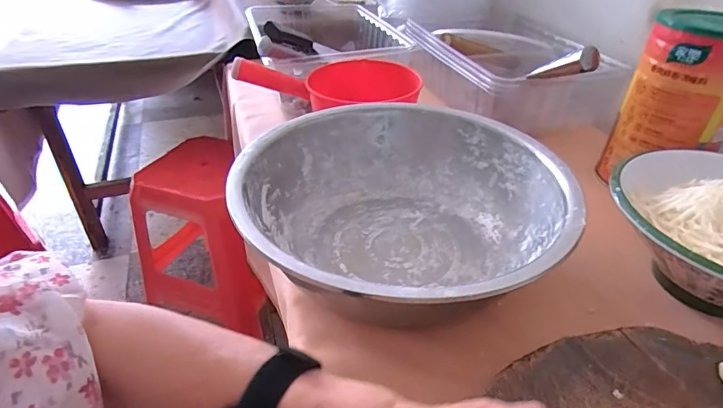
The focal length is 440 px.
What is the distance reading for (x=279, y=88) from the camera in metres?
0.68

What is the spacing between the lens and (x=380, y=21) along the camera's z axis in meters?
0.95

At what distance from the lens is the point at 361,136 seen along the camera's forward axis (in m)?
0.60

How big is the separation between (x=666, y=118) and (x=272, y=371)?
552 mm

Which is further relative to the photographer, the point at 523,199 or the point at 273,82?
the point at 273,82

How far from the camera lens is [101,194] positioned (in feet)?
4.82

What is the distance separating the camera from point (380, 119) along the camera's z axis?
596 millimetres

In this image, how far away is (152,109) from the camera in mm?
2410

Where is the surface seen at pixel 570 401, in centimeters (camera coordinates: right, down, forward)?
(15.1, 14.3, 31.9)

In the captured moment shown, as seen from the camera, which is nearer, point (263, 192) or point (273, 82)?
point (263, 192)

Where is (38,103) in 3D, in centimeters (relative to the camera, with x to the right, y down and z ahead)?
(-74.1, -23.1, 101.3)

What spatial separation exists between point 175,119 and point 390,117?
2.11 metres

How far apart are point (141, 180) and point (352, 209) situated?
0.72 m

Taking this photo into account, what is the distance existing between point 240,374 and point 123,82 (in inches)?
39.56

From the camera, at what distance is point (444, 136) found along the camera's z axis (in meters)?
0.59

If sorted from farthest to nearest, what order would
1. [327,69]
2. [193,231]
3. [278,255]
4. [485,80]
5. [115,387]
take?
[193,231]
[327,69]
[485,80]
[278,255]
[115,387]

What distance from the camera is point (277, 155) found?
52.7 centimetres

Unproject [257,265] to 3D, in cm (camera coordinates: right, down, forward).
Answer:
(-23.1, 13.6, 98.6)

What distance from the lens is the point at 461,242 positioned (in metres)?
0.52

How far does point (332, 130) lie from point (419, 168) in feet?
0.43

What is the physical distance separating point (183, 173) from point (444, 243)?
77.0cm

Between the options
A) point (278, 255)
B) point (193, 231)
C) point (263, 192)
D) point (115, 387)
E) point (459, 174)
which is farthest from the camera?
point (193, 231)

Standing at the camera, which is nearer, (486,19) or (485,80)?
(485,80)
